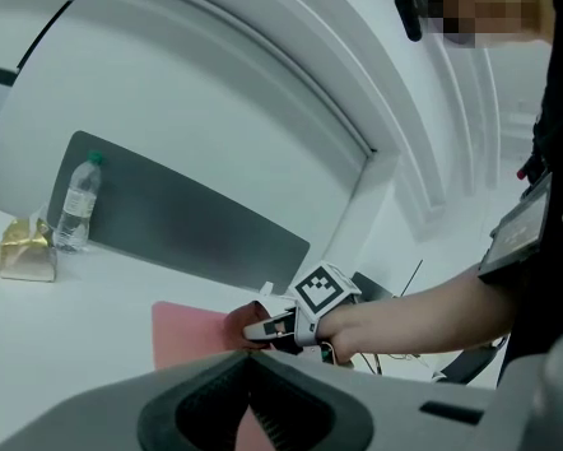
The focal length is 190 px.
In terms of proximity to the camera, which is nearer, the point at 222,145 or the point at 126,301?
the point at 126,301

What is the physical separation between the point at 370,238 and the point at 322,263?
96.7 cm

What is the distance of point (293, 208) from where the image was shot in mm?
1022

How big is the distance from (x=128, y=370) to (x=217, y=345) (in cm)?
15.6

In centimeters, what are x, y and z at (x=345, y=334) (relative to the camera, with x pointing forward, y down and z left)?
(22.2, 13.8, -8.8)

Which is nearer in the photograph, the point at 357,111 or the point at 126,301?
the point at 126,301

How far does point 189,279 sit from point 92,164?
1.188 ft

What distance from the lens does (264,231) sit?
0.614 meters

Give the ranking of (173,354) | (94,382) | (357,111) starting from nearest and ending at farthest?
(94,382)
(173,354)
(357,111)

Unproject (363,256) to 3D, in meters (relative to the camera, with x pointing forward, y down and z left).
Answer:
(1.123, 0.175, -0.497)

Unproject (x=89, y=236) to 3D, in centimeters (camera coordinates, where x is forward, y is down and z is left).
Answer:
(32.8, 0.6, 45.5)

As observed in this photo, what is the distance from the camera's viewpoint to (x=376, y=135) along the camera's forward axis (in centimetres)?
116.5

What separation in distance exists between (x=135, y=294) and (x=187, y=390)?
0.335 m

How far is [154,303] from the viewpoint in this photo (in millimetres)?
284

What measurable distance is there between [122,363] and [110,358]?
1.7 cm

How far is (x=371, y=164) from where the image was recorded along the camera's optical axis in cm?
129.6

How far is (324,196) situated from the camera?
1140 mm

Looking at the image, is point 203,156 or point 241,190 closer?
point 203,156

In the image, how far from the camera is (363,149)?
4.179 feet

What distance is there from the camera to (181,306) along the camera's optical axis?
32.6 centimetres

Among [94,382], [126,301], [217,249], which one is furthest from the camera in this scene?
[217,249]

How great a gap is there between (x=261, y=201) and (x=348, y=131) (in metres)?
0.745

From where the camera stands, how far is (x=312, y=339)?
22.8 centimetres
